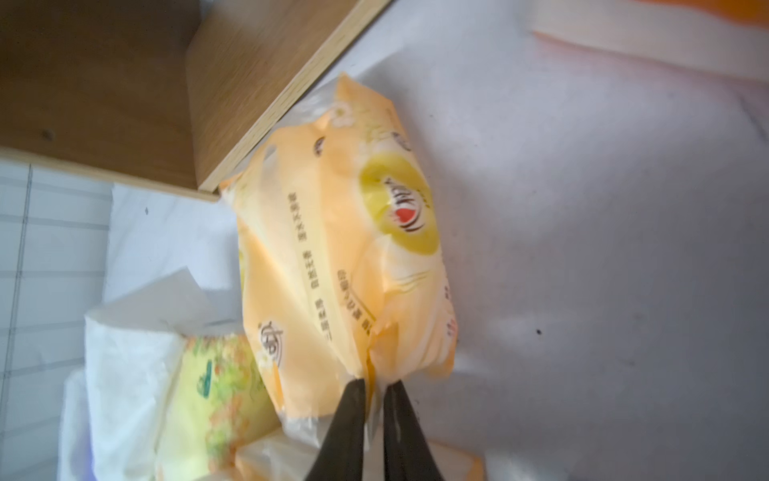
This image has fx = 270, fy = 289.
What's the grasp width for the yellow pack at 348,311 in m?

0.086

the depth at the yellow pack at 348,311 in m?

0.089

